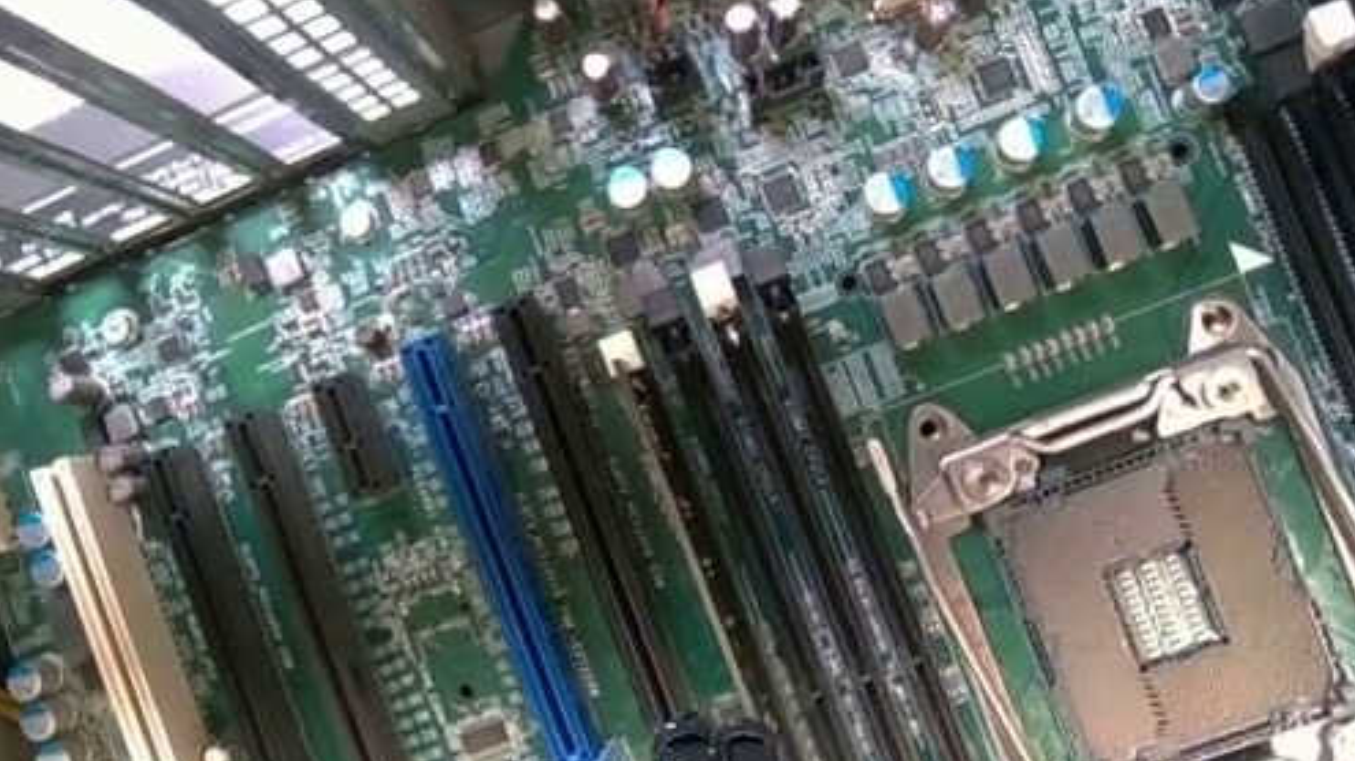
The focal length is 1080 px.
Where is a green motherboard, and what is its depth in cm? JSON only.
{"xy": [666, 409], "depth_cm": 21.2}
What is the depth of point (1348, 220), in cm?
19.3
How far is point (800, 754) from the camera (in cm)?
21.1
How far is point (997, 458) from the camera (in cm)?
20.3
